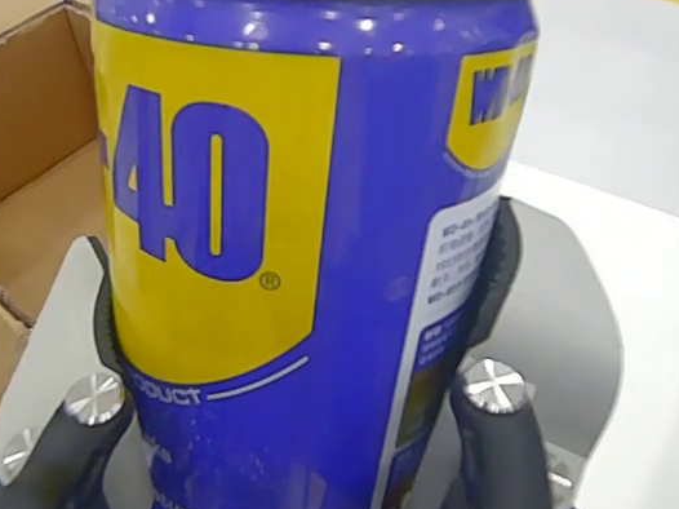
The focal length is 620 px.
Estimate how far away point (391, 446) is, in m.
0.10
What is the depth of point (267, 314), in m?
0.08
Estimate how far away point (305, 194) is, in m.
0.07
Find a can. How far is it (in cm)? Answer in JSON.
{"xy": [316, 53], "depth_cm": 6.7}
